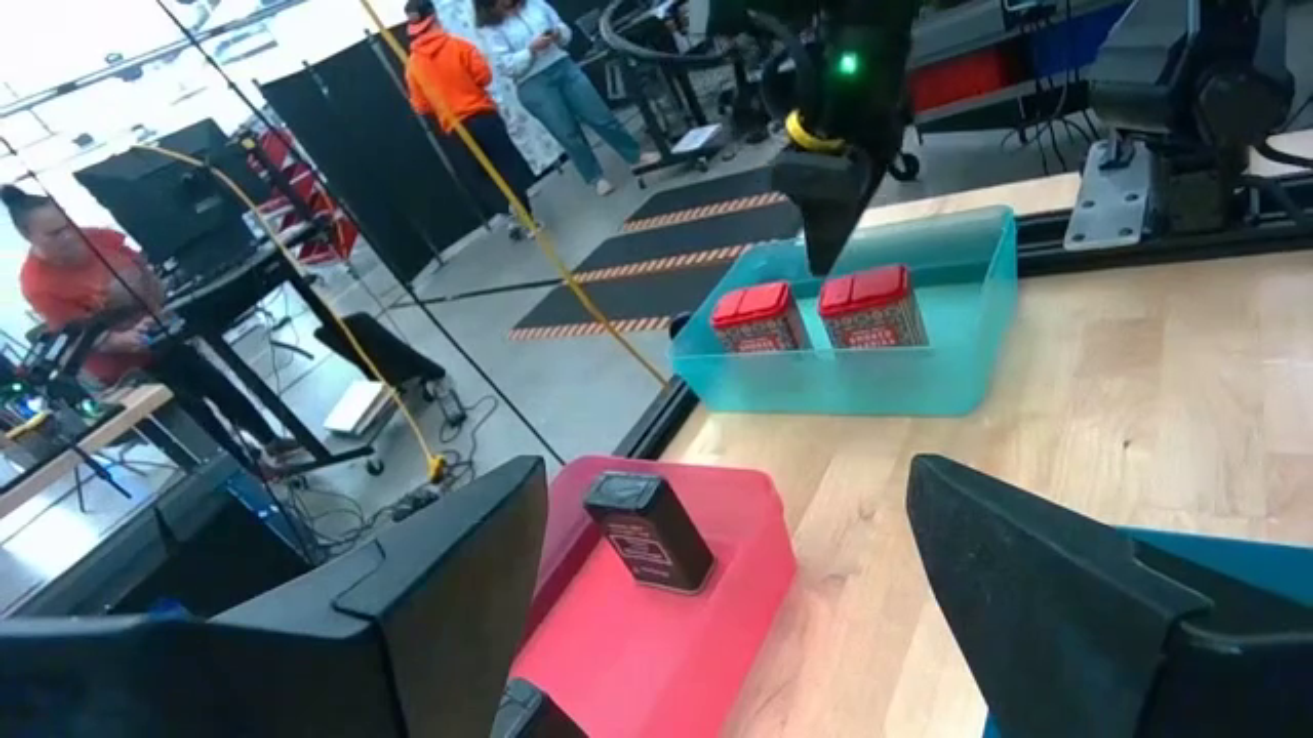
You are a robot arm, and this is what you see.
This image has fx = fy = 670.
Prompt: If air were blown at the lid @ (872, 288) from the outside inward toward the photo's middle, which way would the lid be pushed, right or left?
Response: left

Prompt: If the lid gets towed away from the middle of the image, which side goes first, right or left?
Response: right

